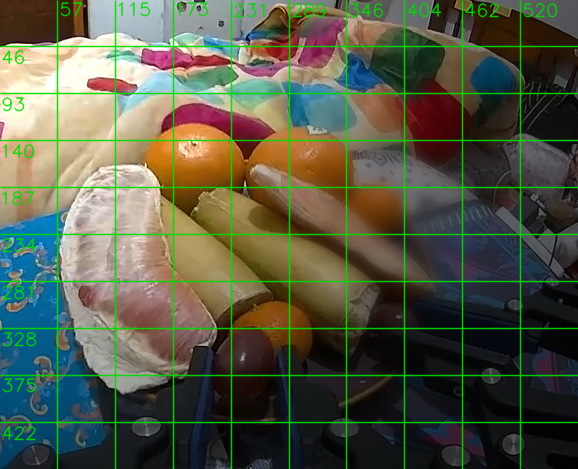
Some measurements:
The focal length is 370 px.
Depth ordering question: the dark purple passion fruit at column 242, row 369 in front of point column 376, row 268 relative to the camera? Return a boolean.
true

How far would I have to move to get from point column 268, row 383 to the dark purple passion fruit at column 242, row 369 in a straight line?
0.4 inches

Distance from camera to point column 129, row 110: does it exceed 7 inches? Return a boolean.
true

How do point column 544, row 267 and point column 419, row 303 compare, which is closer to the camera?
point column 419, row 303

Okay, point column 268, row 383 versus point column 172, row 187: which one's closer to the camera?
point column 268, row 383

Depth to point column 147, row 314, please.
5.0 inches

